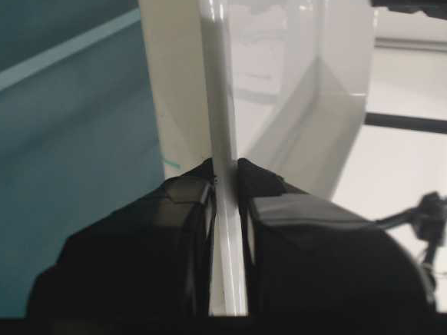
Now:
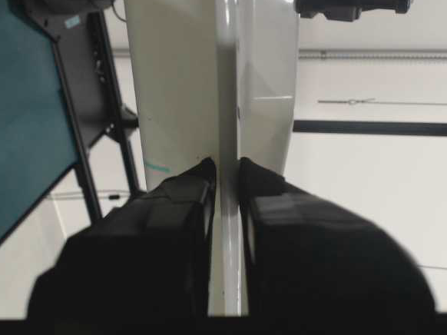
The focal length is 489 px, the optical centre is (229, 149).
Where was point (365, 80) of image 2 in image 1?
out of view
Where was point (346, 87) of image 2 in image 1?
out of view
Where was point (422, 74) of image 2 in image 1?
out of view
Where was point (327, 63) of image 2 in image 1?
out of view
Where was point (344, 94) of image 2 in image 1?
out of view
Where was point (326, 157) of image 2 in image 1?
out of view
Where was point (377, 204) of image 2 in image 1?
out of view
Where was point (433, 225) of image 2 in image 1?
out of view
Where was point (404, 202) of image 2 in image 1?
out of view
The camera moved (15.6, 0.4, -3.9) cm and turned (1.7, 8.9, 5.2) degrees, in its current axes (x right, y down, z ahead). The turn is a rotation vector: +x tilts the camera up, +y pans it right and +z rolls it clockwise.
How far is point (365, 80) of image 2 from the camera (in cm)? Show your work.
Same point in image 1: out of view, so can't triangulate
Depth ≈ 133.8 cm
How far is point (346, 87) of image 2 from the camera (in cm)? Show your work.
Same point in image 1: out of view, so can't triangulate
Depth ≈ 135.9 cm
